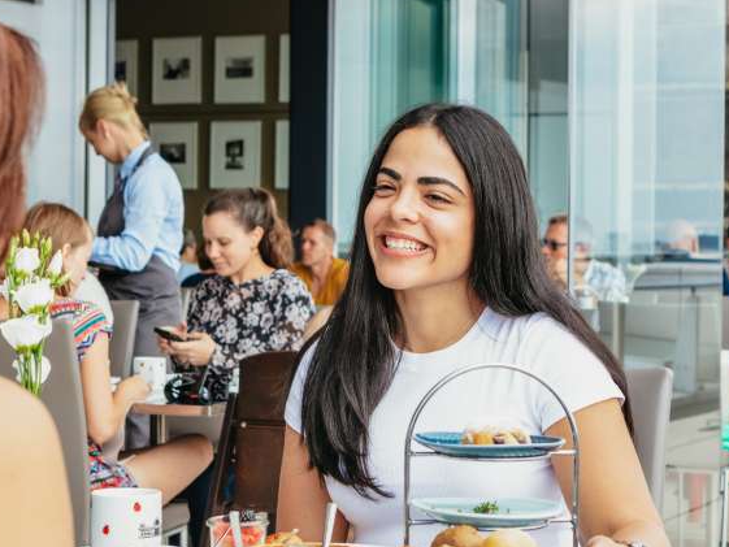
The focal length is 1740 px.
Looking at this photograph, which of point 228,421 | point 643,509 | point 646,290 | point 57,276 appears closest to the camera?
point 643,509

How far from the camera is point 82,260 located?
509cm

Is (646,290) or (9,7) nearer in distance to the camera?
(646,290)

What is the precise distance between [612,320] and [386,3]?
6.16 metres

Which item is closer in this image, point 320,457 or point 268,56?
point 320,457

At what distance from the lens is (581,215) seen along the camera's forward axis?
16.8ft

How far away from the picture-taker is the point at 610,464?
7.25 feet

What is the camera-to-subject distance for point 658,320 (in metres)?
5.41

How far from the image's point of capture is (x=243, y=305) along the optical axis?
574 centimetres

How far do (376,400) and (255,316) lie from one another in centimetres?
343

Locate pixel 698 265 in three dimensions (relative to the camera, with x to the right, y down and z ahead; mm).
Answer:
(1079, -25, 5580)

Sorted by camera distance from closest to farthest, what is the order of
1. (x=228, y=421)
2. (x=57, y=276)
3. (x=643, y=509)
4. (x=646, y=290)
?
(x=643, y=509) < (x=57, y=276) < (x=228, y=421) < (x=646, y=290)

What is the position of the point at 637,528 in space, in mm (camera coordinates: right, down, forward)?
(336, 314, 2137)

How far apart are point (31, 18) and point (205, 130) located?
4.14 metres

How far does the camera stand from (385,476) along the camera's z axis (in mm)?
2285

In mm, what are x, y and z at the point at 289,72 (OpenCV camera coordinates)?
(-509, -1362, 11741)

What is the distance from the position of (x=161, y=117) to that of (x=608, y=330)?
7.53 metres

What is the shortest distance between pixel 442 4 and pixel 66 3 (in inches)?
167

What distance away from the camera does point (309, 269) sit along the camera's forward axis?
8388 mm

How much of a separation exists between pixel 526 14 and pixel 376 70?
7.56 feet

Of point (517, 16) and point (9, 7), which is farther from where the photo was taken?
point (517, 16)

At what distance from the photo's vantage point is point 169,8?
491 inches

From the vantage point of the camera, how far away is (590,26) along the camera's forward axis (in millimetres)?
5154
